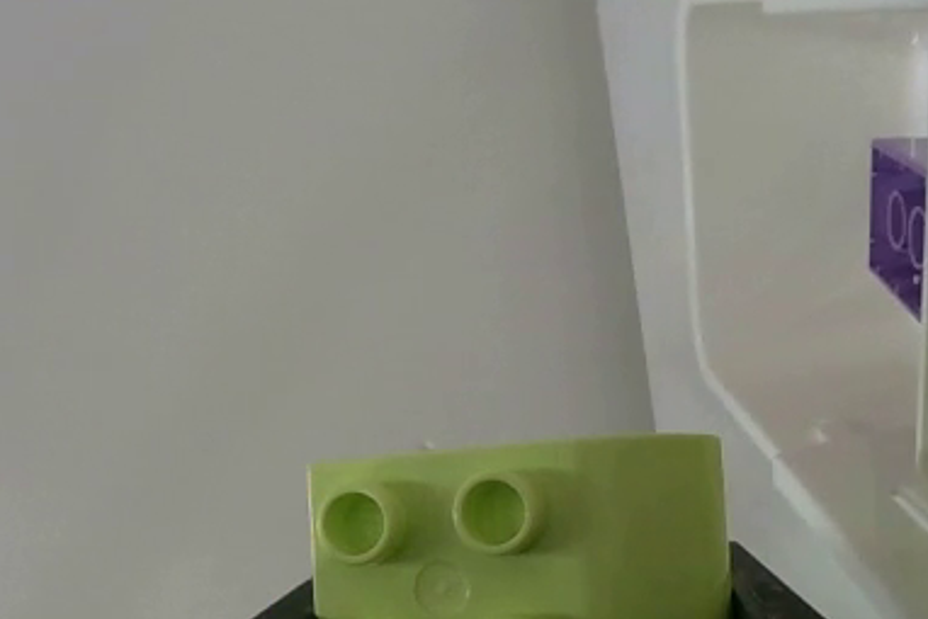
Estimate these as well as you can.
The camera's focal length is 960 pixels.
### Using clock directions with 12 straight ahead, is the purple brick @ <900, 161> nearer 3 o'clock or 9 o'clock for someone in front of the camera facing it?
9 o'clock

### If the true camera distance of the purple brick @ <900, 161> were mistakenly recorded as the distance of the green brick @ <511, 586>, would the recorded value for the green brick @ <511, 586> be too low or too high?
Too high

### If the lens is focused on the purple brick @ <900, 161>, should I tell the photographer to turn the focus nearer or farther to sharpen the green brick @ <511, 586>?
Nearer

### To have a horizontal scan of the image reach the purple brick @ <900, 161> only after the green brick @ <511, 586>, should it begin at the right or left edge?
Left

